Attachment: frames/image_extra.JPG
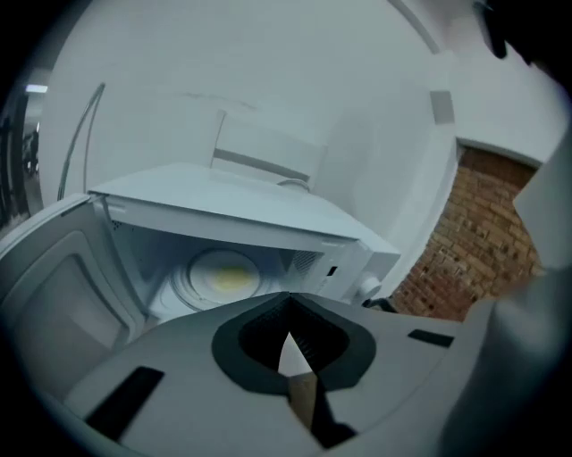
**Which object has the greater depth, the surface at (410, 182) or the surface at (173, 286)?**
surface at (410, 182)

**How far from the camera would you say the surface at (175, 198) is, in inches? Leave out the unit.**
4.2

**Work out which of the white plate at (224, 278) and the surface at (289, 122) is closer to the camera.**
white plate at (224, 278)

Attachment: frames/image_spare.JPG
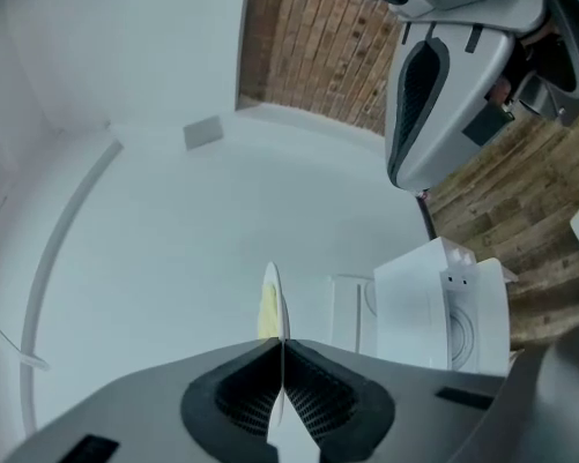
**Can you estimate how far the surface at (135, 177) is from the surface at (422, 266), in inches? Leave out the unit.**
47.7

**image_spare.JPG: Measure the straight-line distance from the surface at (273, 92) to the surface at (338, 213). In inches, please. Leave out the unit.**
30.6

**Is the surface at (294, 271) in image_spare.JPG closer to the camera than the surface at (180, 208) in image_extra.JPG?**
no

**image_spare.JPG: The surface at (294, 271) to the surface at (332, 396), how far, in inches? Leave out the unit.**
22.5

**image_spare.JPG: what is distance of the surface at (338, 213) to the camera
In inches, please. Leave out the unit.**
32.6

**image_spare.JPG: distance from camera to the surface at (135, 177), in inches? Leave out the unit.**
26.4

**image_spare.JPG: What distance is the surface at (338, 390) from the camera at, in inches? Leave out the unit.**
2.2

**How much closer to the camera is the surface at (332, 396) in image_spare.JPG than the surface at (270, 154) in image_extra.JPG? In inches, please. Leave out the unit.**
12.2

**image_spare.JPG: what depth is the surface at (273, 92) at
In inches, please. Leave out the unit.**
34.6

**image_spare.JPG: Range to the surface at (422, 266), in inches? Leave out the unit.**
17.3

